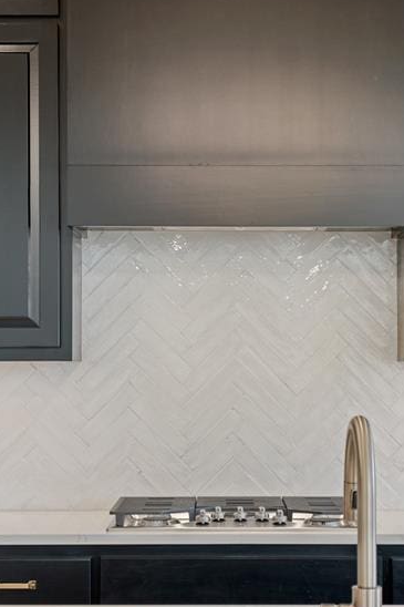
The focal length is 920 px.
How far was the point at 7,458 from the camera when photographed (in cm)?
315

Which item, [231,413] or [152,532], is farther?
[231,413]

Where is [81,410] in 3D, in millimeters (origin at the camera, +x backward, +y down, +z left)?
(-3152, 365, 412)

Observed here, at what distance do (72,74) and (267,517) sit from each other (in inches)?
57.3

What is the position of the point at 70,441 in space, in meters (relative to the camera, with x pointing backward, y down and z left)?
(-3.15, 0.47, 0.45)

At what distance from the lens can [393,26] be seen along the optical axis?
2814 millimetres

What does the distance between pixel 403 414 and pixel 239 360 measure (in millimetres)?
591

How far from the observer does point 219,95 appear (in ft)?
9.22

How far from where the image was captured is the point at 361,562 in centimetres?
124

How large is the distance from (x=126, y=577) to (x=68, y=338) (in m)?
0.74

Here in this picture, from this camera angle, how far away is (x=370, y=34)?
2.81m

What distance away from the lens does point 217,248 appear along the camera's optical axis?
3177 millimetres

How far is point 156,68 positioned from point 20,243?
0.67m

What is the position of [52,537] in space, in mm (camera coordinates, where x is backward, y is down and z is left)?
(-2615, 666, 425)

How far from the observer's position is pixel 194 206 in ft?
9.17

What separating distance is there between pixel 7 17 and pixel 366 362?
1.60 meters

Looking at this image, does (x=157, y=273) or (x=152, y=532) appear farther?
(x=157, y=273)

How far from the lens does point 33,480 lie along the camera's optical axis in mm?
3139

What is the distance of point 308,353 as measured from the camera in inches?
124

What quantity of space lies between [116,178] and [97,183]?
58 millimetres

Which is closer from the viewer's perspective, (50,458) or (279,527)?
(279,527)
